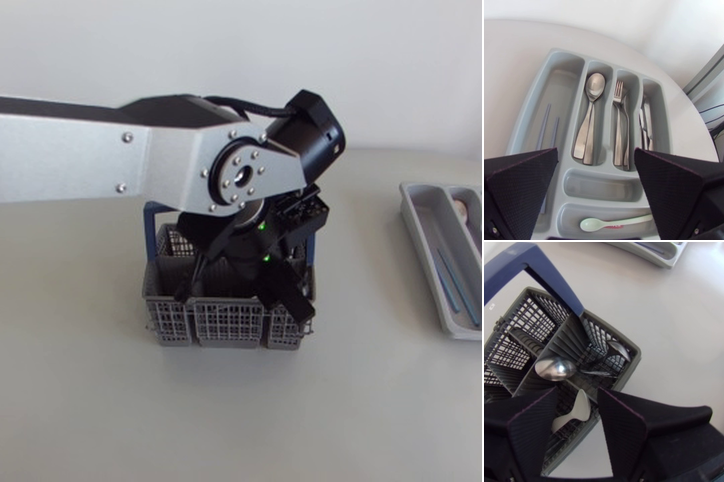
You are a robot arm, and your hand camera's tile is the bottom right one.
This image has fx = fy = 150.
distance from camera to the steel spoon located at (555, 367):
0.132 m
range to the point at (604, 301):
0.265 m
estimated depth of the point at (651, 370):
0.239 m
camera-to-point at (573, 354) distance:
0.193 m
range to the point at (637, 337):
0.250 m
